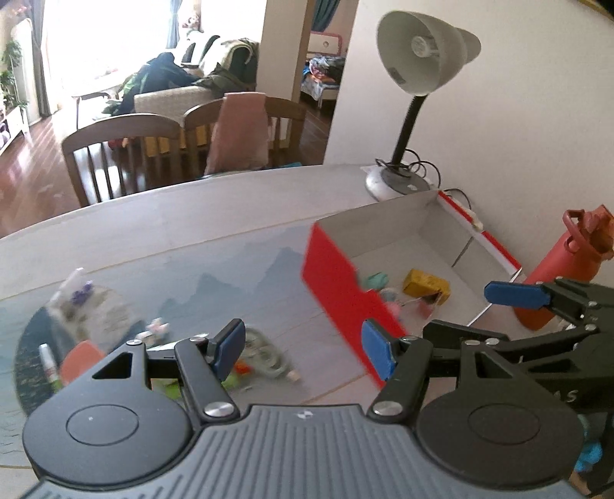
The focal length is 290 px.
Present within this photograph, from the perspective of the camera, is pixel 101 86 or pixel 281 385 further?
pixel 101 86

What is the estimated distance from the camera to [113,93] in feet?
6.655

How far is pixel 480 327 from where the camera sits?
0.395 metres

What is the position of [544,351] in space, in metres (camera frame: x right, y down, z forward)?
(0.104, 0.041, 0.087)

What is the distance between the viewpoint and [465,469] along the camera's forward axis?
3.6cm

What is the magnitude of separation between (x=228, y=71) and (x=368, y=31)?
43.76 inches

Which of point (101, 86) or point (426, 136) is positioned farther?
point (101, 86)

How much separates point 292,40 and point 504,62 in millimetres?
1592

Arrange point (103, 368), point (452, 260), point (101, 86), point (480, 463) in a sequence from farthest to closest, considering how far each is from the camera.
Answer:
point (101, 86) → point (452, 260) → point (103, 368) → point (480, 463)

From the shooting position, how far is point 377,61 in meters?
0.783

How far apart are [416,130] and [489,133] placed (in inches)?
9.62

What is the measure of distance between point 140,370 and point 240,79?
1993 mm

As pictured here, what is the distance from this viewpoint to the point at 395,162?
23.97 inches

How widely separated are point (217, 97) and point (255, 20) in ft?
2.192

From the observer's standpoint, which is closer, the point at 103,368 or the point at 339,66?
the point at 103,368

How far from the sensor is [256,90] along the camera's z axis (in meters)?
1.723

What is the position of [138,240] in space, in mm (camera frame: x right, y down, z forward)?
(-269, -25, 413)

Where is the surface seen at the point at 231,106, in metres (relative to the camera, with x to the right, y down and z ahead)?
(-0.243, -0.492, 0.839)

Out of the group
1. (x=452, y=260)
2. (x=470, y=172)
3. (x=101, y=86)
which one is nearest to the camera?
(x=452, y=260)

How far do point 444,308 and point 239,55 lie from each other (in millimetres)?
1862

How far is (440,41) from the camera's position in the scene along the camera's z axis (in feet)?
0.827

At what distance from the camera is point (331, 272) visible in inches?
13.25

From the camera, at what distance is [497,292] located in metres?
0.167
